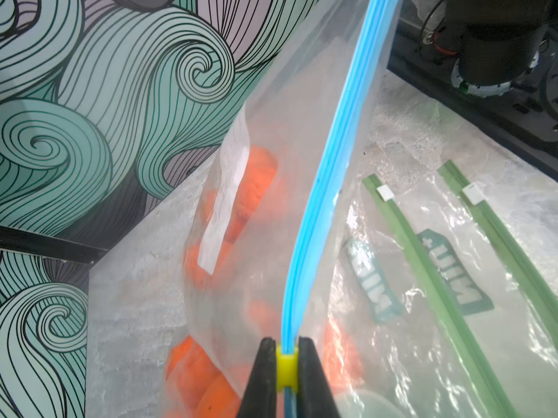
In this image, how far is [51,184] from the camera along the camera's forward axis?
1.479 feet

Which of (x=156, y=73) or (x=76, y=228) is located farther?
(x=76, y=228)

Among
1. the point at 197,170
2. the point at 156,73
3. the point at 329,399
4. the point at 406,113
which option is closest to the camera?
the point at 329,399

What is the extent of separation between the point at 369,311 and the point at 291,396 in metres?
0.20

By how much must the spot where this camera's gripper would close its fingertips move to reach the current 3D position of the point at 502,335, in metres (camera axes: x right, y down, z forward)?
(0.189, 0.050, 0.100)

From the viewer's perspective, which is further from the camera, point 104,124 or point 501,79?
point 104,124

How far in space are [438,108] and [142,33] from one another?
1.412 ft

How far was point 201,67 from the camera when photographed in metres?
0.43

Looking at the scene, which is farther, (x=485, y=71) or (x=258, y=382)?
(x=485, y=71)

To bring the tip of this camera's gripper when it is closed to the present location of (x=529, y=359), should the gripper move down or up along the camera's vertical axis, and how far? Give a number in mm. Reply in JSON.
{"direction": "down", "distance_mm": 62}

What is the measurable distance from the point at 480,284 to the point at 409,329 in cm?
7.5

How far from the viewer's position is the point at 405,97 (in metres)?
0.30

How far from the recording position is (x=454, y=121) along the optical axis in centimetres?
26.4

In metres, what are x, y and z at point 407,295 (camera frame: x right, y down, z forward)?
(0.132, 0.083, 0.235)

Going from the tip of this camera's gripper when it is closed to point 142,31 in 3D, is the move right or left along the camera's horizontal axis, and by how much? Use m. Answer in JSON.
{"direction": "left", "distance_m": 0.208}

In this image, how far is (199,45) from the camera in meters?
0.41

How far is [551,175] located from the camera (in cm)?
20.9

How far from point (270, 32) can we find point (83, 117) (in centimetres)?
35.3

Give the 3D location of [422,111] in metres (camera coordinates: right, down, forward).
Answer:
(0.177, -0.111, 0.285)

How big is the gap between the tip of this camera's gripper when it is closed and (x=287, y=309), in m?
0.01

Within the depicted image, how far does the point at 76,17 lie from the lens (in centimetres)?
32.6

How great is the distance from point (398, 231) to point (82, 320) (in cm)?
63.6

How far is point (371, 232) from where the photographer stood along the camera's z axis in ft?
0.89

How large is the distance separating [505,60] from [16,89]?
0.60 m

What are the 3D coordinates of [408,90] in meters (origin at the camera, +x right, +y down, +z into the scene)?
(0.170, -0.144, 0.304)

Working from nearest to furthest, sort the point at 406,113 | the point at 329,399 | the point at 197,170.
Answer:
the point at 329,399 < the point at 406,113 < the point at 197,170

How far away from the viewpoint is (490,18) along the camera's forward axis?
19.2 centimetres
